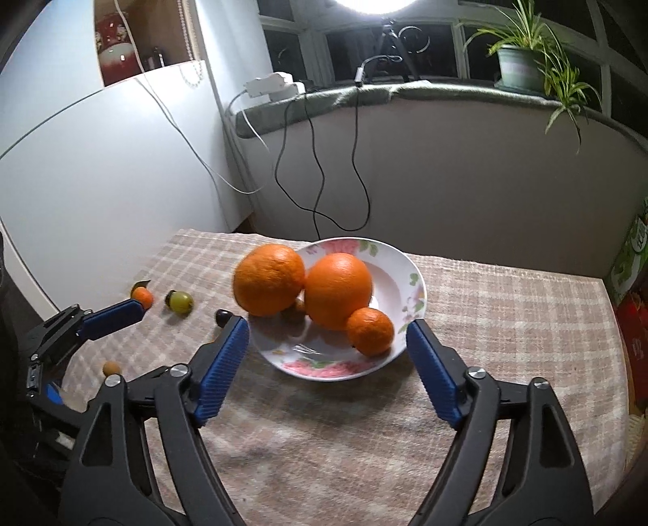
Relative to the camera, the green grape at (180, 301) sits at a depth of 29.3 cm.
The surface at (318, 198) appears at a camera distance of 62.8 cm.
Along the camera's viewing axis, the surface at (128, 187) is 39.2 cm out.
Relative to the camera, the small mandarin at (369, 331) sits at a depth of 17.6 cm.
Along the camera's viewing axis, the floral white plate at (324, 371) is 18.6 cm out.
